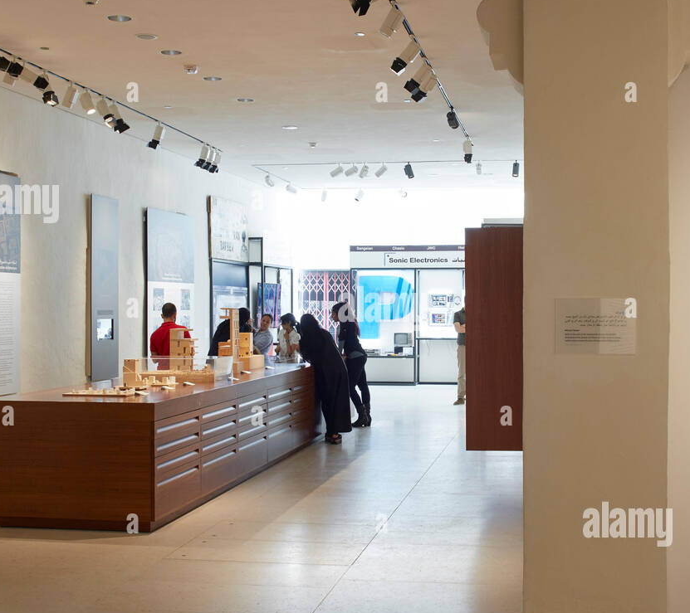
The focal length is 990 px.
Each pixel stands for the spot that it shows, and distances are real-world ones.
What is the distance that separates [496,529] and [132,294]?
6490 millimetres

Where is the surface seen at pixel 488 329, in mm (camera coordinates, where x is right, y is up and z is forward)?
(808, -131, 5519)

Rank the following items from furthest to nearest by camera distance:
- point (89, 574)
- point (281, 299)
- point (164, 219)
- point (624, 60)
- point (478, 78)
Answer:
point (281, 299) > point (164, 219) > point (478, 78) > point (89, 574) > point (624, 60)

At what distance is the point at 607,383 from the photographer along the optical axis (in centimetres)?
368

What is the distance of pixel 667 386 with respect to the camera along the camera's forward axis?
3638 millimetres

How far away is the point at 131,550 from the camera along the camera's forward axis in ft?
21.0

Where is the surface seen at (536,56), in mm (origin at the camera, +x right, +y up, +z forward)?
(727, 945, 3748)

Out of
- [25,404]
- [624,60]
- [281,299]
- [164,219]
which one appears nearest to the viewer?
[624,60]

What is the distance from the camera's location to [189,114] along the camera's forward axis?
11.0 m

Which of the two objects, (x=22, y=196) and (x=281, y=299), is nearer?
(x=22, y=196)

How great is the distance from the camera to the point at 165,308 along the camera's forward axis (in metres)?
9.95

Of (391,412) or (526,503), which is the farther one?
(391,412)

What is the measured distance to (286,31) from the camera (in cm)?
767

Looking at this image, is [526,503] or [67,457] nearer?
[526,503]

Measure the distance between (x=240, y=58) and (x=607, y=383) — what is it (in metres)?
5.70

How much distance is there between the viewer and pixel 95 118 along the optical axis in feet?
36.4

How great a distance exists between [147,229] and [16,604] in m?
7.64

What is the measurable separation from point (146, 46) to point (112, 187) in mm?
3710

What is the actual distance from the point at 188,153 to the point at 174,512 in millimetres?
7251

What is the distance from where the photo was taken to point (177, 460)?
7191mm

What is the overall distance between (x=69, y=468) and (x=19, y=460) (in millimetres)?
358

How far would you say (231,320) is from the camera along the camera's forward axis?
32.9ft

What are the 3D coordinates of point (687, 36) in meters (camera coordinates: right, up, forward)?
(1.31, 1.04, 3.78)
